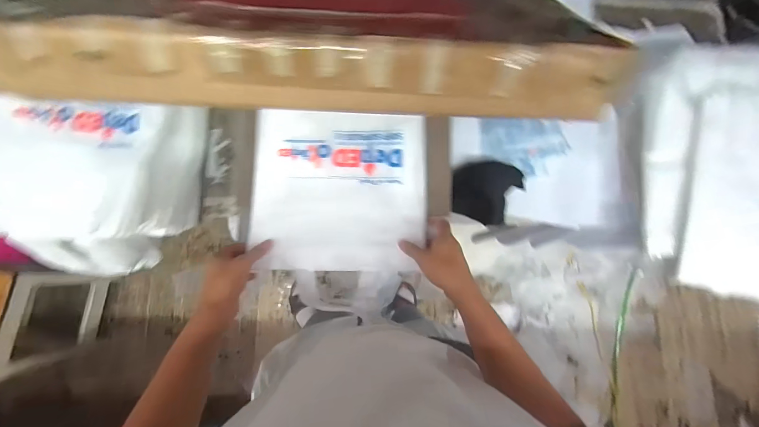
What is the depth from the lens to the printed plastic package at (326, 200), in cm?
54.4
